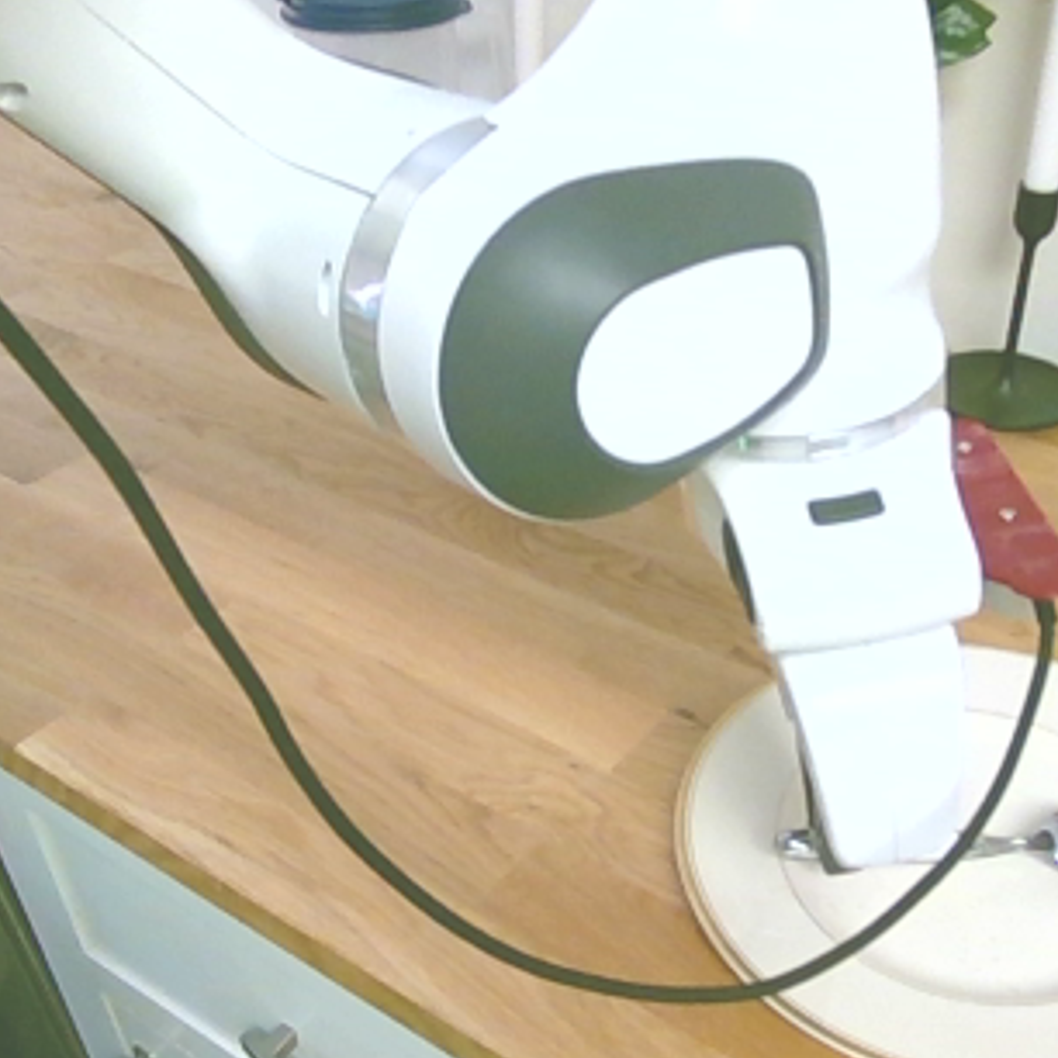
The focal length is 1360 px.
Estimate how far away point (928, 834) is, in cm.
40.8
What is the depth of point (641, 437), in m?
0.320
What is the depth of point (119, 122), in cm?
33.5
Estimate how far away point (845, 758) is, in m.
0.391
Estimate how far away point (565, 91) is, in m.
0.322
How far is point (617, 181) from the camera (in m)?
0.304
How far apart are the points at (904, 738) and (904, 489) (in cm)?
7.2
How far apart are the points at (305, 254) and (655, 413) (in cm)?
10.7
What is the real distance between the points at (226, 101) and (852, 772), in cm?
24.8
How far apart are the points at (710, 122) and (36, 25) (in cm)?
15.6
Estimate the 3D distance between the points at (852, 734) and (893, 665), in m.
0.023
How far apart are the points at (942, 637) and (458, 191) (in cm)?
18.0
